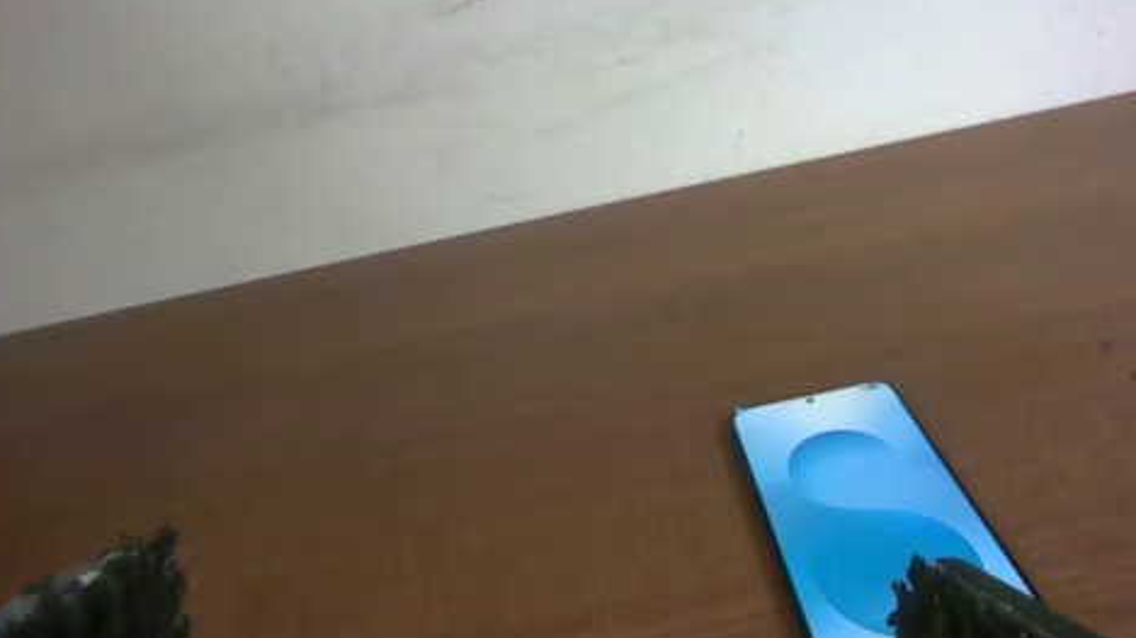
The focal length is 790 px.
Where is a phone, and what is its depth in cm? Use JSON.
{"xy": [870, 508], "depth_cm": 29.8}
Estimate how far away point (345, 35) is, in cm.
55.0
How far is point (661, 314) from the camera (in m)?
0.466
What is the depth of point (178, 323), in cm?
60.6
